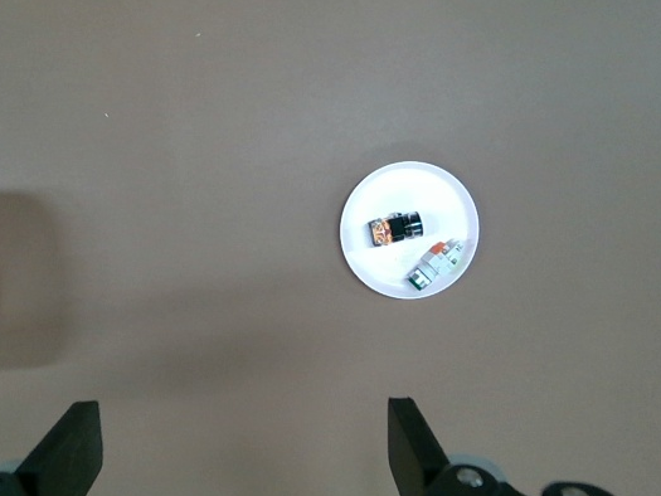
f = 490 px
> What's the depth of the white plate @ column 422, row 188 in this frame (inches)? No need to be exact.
26 inches
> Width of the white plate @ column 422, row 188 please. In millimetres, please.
183 millimetres
